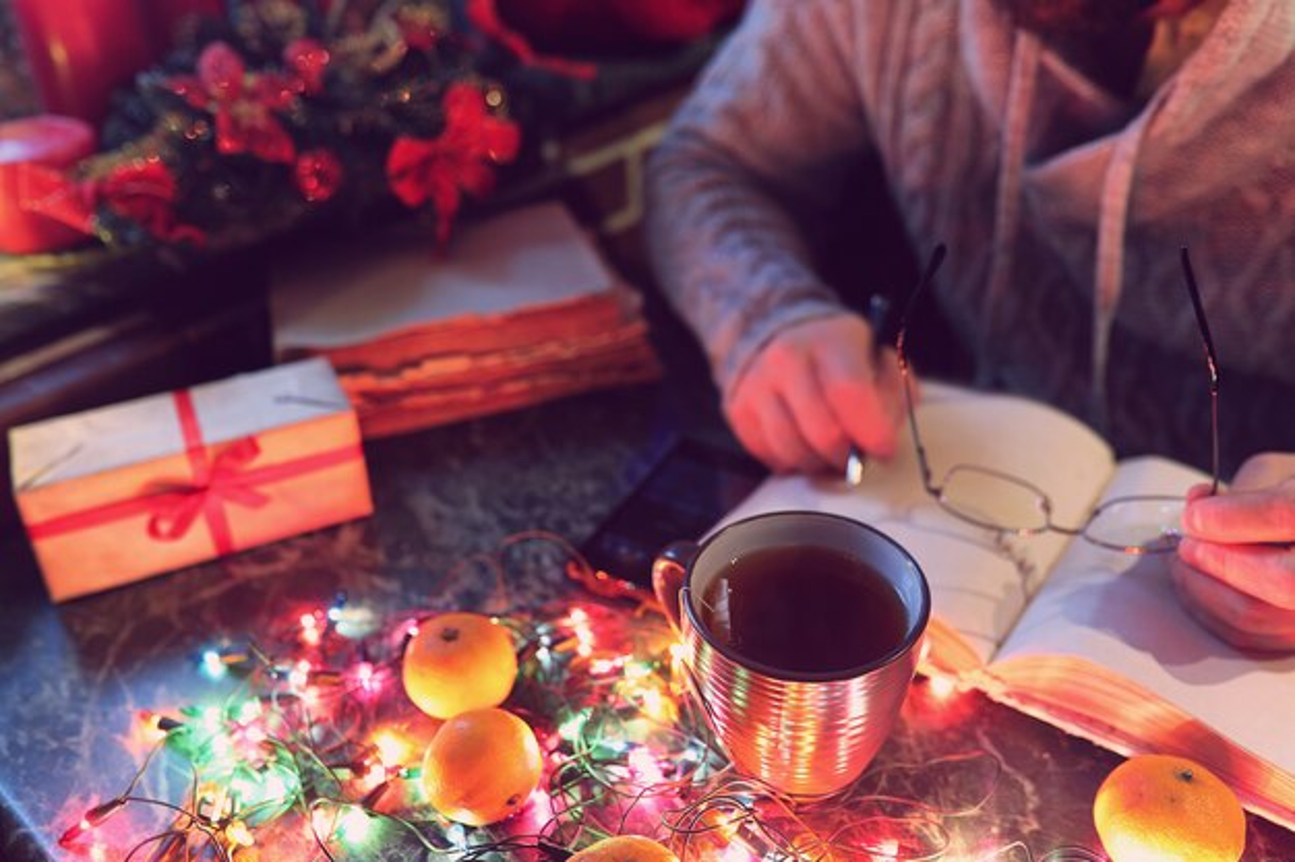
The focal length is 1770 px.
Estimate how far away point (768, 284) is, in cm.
89.7
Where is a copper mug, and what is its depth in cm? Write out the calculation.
Location: (782, 701)
Opposite edges: (745, 519), (838, 790)
Span in the image = √((838 - 745)² + (790 - 519)²) = 287 px
Real span ≈ 10.7 cm
Distance from the camera = focal length × real span / span in the image = 1770 × 10.7 / 287 = 66.0 cm
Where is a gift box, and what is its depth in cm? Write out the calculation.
Location: (187, 476)
Opposite edges: (21, 513), (356, 435)
Span in the image = √((356 - 21)² + (513 - 435)²) = 344 px
Real span ≈ 15.5 cm
Distance from the camera = focal length × real span / span in the image = 1770 × 15.5 / 344 = 79.8 cm
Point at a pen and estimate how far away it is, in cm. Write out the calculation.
Location: (878, 327)
Opposite edges: (853, 484), (880, 294)
Span in the image = √((880 - 853)² + (484 - 294)²) = 192 px
Real span ≈ 9.3 cm
Distance from the camera = focal length × real span / span in the image = 1770 × 9.3 / 192 = 85.7 cm
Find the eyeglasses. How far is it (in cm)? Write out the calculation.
Location: (1025, 497)
Opposite edges: (909, 426), (1211, 493)
Span in the image = √((1211 - 909)² + (493 - 426)²) = 309 px
Real span ≈ 13.9 cm
Distance from the camera = focal length × real span / span in the image = 1770 × 13.9 / 309 = 79.6 cm
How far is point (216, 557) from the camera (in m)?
0.822
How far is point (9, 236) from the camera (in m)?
0.901
